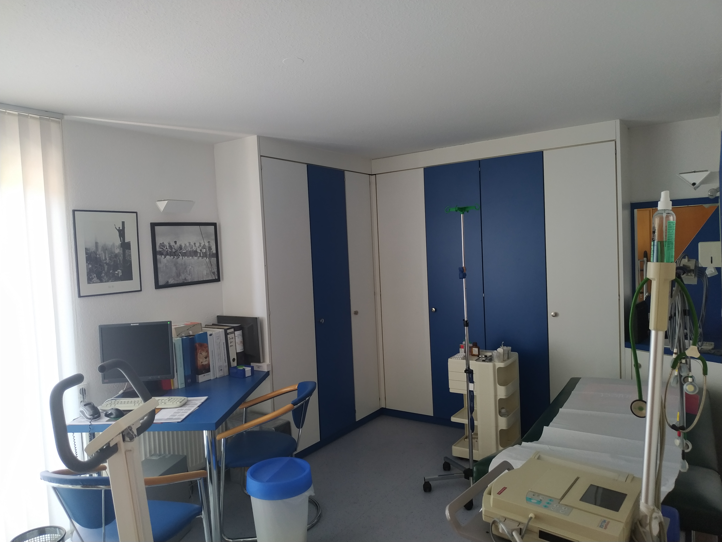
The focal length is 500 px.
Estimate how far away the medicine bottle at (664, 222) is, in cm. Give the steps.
Opposite edges: (665, 190), (662, 262)
Physical size ≈ 18.0 cm
Size in pixels = √((665 − 662)² + (262 − 190)²) = 72 px
Depth = focal length × physical size ÷ size in pixels = 500 × 18.0 ÷ 72 = 125.0 cm
